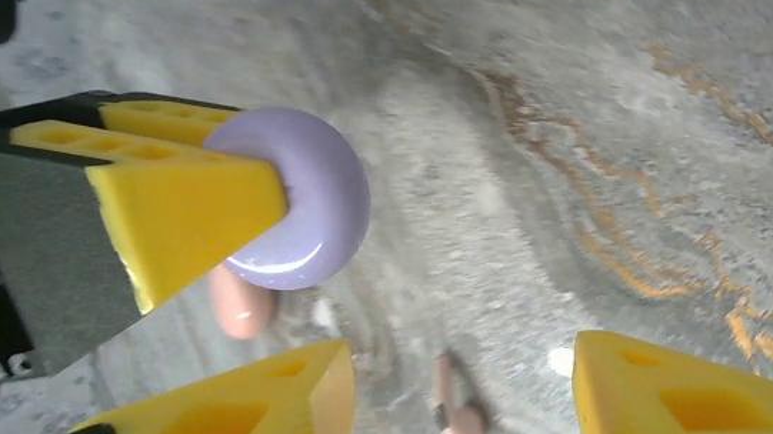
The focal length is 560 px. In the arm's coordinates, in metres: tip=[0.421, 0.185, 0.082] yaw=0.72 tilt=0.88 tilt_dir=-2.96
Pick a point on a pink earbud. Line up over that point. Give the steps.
Pink earbud: at (457, 413)
Going straight down, the gripper lands at: (656, 279)
Offset right in the image ~ -0.069 m
Offset up in the image ~ -0.058 m
Image right, in the arm's axes = (cos(yaw), sin(yaw)) = (cos(0.72), sin(0.72)) = (0.752, 0.659)
Image up, in the arm's axes = (-sin(yaw), cos(yaw)) = (-0.659, 0.752)
Move = offset right * image right + offset up * image up = -0.069 * (0.752, 0.659) + (-0.058) * (-0.659, 0.752) = (-0.014, -0.089) m
Target = tip + move = (0.421, 0.185) + (-0.014, -0.089) = (0.407, 0.096) m
Distance to move = sqrt((-0.014)**2 + (-0.089)**2) = 0.090 m
Lined up to begin with (within 0.02 m)? 0.090 >= 0.02, so no
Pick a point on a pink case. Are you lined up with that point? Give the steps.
Pink case: at (237, 303)
Going straight down, the gripper lands at: (656, 279)
Offset right in the image ~ -0.223 m
Offset up in the image ~ -0.049 m
Image right, in the arm's axes = (cos(yaw), sin(yaw)) = (cos(0.72), sin(0.72)) = (0.752, 0.659)
Image up, in the arm's axes = (-sin(yaw), cos(yaw)) = (-0.659, 0.752)
Move = offset right * image right + offset up * image up = -0.223 * (0.752, 0.659) + (-0.049) * (-0.659, 0.752) = (-0.135, -0.184) m
Target = tip + move = (0.421, 0.185) + (-0.135, -0.184) = (0.286, 0.001) m
Distance to move = sqrt((-0.135)**2 + (-0.184)**2) = 0.228 m
Lined up (within 0.02 m)? 0.228 >= 0.02, so no
